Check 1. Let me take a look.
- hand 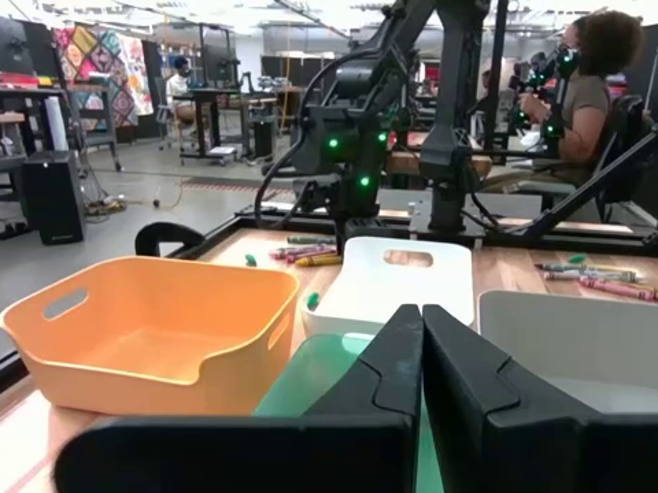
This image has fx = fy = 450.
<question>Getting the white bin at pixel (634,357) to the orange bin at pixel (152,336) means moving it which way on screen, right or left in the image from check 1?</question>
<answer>left</answer>
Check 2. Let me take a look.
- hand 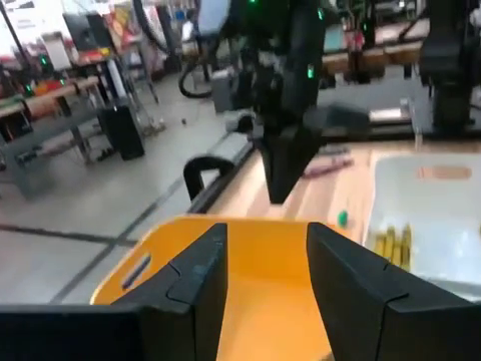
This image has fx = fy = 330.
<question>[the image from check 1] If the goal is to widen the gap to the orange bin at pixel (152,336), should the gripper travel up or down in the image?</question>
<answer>up</answer>
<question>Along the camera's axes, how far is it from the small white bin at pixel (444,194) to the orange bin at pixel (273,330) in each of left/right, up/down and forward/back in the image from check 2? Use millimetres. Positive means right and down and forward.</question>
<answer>(-202, 122, -70)</answer>
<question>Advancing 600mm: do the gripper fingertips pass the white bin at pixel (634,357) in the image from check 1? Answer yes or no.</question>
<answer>yes</answer>
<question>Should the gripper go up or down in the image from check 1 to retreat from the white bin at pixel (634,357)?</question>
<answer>up</answer>
